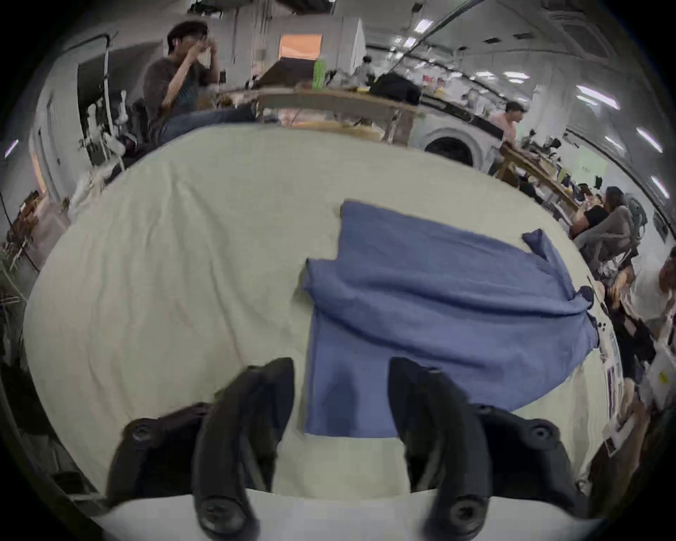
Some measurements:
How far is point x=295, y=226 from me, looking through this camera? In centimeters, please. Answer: 25 cm
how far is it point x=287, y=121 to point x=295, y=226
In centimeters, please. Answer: 179 cm
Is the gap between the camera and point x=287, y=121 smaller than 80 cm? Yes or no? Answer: no
